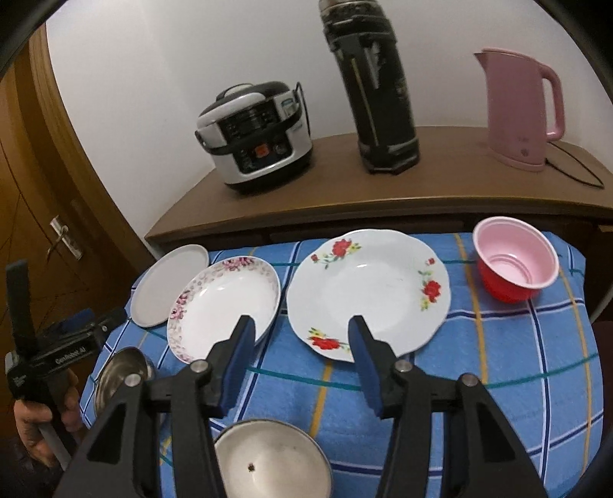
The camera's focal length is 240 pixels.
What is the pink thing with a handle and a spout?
It is an electric kettle.
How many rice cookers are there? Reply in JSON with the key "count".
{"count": 1}
Assess if the rose plate located at (368, 291) is at a larger distance from the camera than the surface at (284, 217). True or false?
false
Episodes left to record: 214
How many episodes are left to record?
There are 214 episodes left to record.
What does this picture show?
A gripper reaches over a table with a blue checked cloth, set with plates and bowls, in front of a brown shelf holding kitchen appliances.
Estimate depth: the surface at (305, 451).
0.158 m
